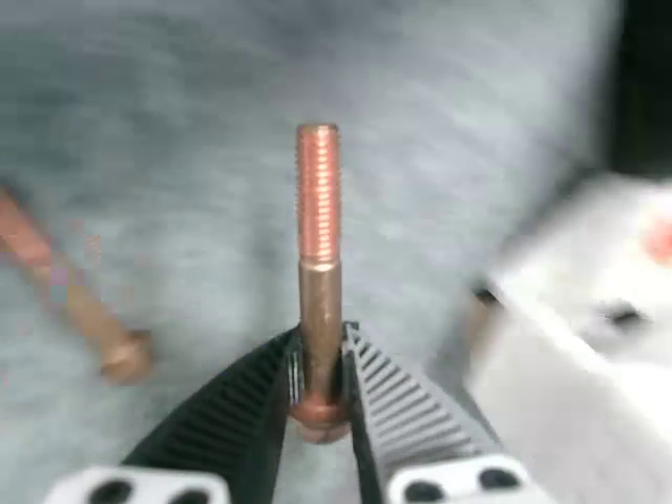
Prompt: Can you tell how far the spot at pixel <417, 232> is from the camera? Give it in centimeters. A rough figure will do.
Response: about 16 cm

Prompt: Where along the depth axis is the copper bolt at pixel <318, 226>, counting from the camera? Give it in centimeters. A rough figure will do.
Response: about 11 cm

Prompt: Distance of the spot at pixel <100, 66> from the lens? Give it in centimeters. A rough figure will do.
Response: about 13 cm

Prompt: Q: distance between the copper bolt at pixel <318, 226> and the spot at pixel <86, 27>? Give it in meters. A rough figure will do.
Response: about 0.08 m

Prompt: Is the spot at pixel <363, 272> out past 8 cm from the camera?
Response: yes

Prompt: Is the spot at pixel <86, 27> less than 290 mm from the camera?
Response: yes

